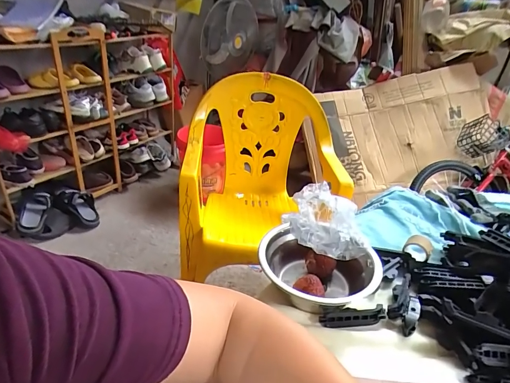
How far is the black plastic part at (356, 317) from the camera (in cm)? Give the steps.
Edge pixels: (318, 321), (386, 314)
Actual span ≈ 7.2 cm
Span in pixels = sqrt((386 - 318)^2 + (321 - 314)^2) = 68 px
Focal length ≈ 340 px
Depth = focal length * actual span / span in pixels = 340 * 7.2 / 68 = 36.0 cm
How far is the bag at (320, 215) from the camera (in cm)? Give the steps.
Edge pixels: (293, 195), (367, 251)
Actual span ≈ 11.3 cm
Span in pixels = sqrt((367 - 293)^2 + (251 - 195)^2) = 93 px
Depth = focal length * actual span / span in pixels = 340 * 11.3 / 93 = 41.3 cm
